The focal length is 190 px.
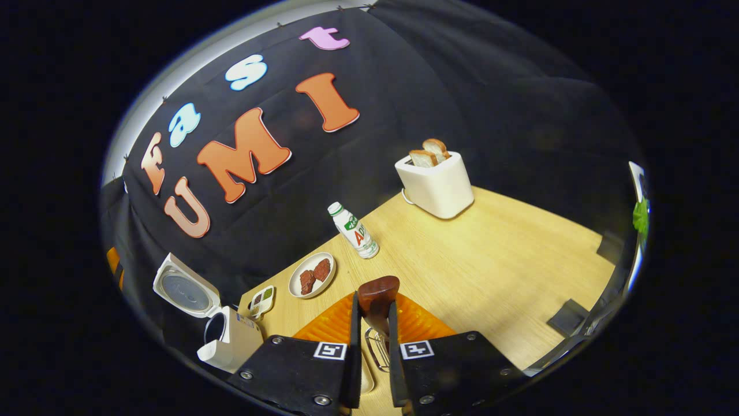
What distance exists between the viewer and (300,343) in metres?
0.062

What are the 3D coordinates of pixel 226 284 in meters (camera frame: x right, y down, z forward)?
(-0.891, 0.507, 0.802)

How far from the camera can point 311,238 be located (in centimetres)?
82.7

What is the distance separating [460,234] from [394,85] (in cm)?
76.1

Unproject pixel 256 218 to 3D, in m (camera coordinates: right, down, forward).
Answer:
(-0.513, 0.034, 0.717)

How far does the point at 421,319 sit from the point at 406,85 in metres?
0.946

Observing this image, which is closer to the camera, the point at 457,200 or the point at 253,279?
the point at 457,200

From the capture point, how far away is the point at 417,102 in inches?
28.06

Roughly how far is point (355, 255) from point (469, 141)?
0.853m

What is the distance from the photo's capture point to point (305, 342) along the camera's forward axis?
0.064 m

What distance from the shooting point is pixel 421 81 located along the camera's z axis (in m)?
0.668

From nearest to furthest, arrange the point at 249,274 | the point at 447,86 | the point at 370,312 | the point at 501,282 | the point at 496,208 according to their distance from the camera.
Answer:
the point at 370,312, the point at 501,282, the point at 496,208, the point at 447,86, the point at 249,274

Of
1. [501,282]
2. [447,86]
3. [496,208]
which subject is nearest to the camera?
[501,282]

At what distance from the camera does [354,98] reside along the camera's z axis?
0.647 metres

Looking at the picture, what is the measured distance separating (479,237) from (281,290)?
2.310ft

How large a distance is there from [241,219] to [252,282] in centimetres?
45.3

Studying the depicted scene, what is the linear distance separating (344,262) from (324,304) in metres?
0.174

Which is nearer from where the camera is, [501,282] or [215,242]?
[501,282]

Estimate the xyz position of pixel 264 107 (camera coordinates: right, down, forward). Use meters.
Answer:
(-0.435, -0.484, 0.553)

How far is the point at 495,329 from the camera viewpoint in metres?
0.177

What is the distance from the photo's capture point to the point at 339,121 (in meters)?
0.672

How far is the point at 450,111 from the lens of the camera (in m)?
0.763

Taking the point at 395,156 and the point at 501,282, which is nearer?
the point at 501,282
